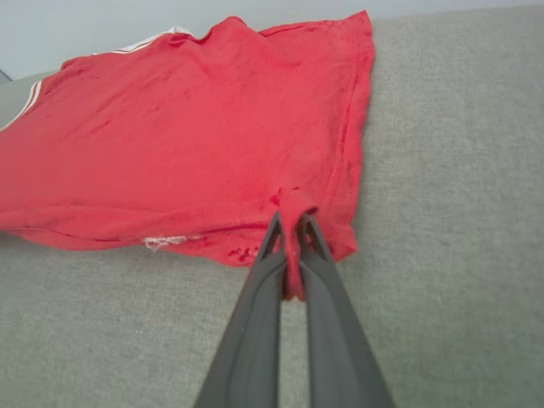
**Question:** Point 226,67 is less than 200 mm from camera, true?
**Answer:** No

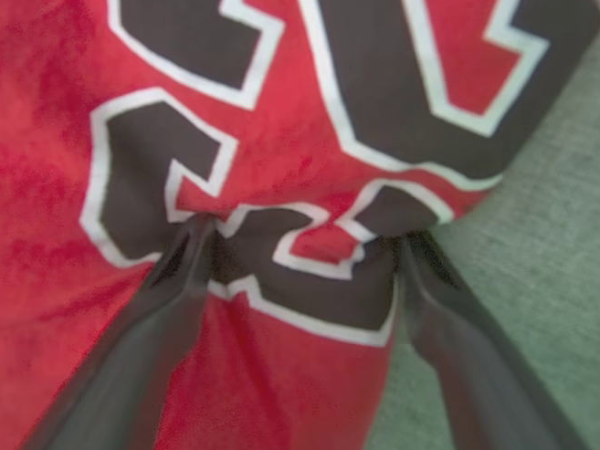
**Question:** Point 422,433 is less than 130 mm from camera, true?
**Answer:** Yes

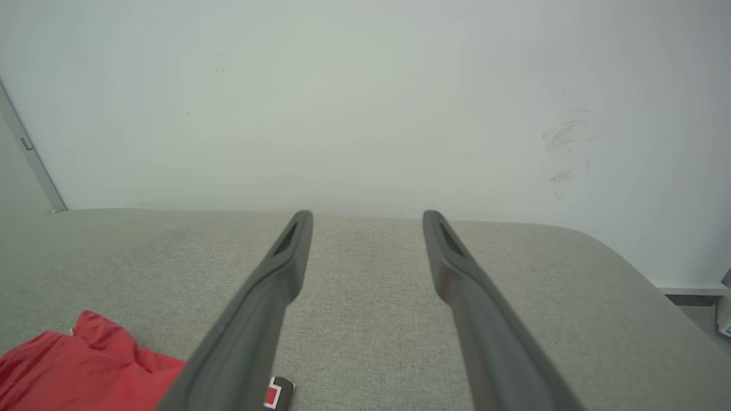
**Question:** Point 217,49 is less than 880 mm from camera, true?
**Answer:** Yes

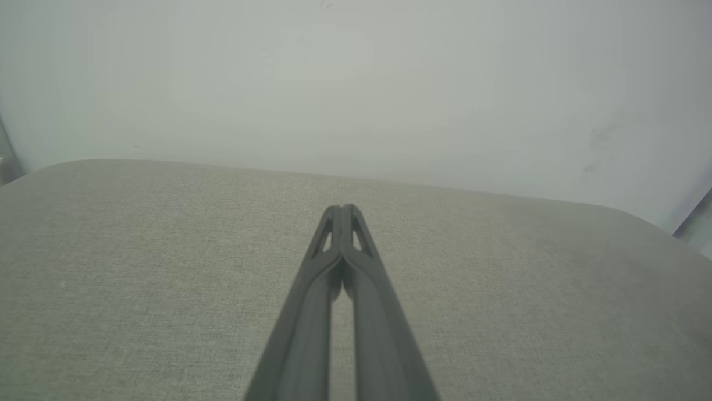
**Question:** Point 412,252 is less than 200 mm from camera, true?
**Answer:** No

